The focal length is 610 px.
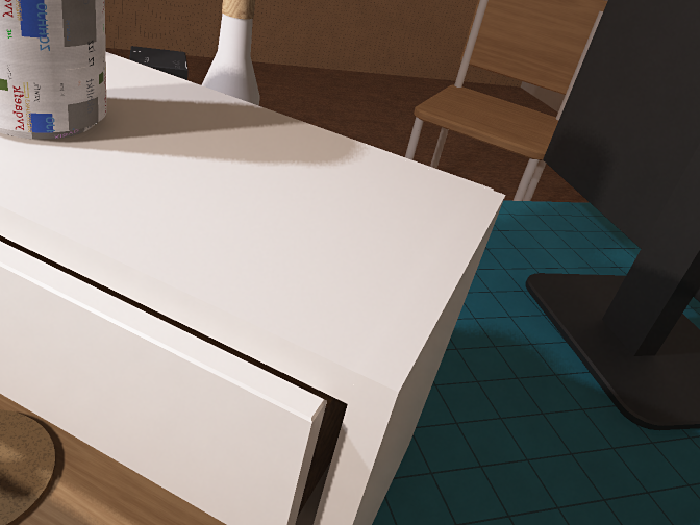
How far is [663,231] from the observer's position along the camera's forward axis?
0.572 m

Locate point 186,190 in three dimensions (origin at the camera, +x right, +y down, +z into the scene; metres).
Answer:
(-0.075, -0.033, 0.278)

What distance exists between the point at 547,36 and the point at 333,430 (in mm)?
2082

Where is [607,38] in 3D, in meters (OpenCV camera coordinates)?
(0.285, -0.249, 0.687)

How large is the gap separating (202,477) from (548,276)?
1.763 ft

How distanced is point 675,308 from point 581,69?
31.2 centimetres

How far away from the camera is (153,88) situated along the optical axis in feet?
1.231

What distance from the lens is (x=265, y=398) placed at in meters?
0.207

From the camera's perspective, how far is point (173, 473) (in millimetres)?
251

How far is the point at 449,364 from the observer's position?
549mm

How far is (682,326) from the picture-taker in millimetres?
664

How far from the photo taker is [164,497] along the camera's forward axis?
14.26 inches

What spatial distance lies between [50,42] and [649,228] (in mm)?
564

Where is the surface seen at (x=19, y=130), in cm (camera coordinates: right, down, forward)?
(-15.5, -6.2, 28.0)

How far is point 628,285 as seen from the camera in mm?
610

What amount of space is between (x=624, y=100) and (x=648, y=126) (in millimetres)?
49

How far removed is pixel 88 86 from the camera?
0.946 feet
